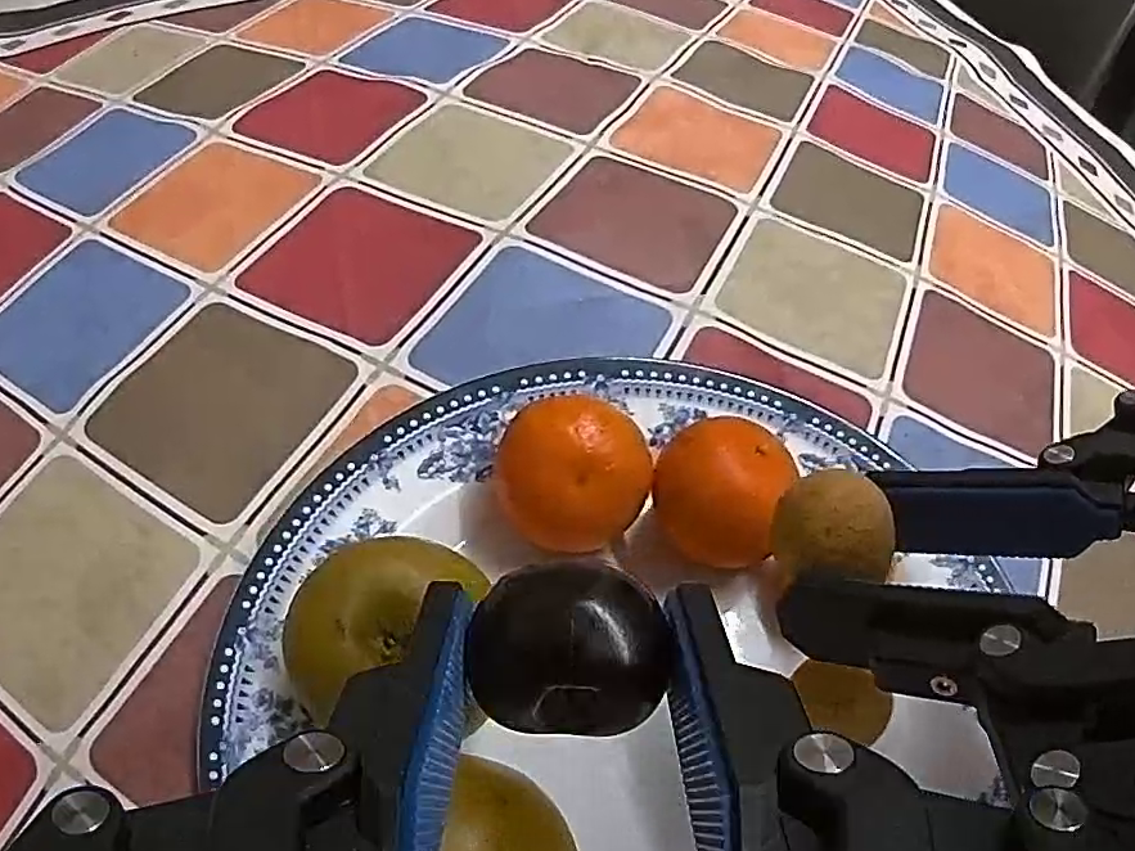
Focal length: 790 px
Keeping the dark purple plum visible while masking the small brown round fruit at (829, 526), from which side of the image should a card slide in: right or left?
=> right
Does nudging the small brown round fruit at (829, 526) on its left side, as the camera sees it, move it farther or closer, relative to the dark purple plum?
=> farther
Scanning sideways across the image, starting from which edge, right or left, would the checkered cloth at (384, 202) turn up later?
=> right
